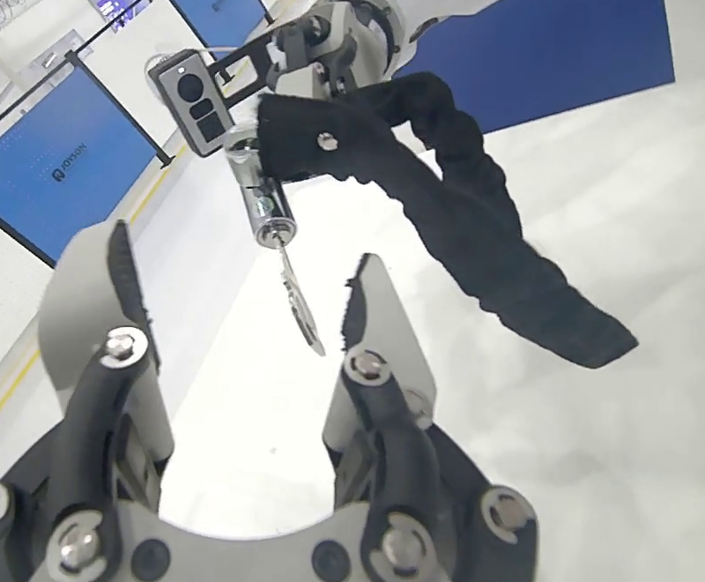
| the spot at pixel (661, 341) depth | 36 centimeters. |
| line length the spot at pixel (543, 45) to the chrome lock located at (263, 201) | 70 centimeters. |
| the spot at pixel (543, 45) range from camera | 69 centimeters. |
| the chrome lock located at (263, 201) distance from viewpoint | 17 centimeters. |
